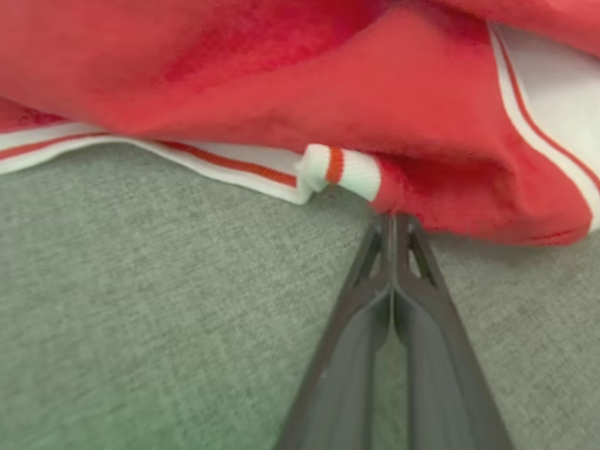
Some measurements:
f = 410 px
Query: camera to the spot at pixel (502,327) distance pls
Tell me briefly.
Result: Measured from the camera, the spot at pixel (502,327) is 8.8 centimetres away.
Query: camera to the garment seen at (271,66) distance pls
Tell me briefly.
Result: Measured from the camera, the garment seen at (271,66) is 9.9 centimetres away.
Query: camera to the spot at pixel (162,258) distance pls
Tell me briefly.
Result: Measured from the camera, the spot at pixel (162,258) is 9.5 centimetres away.
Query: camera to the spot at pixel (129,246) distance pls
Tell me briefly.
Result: Measured from the camera, the spot at pixel (129,246) is 9.7 centimetres away.
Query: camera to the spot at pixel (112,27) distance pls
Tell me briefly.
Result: Measured from the camera, the spot at pixel (112,27) is 9.1 centimetres away.
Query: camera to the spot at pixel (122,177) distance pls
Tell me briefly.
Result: Measured from the camera, the spot at pixel (122,177) is 10.7 centimetres away.
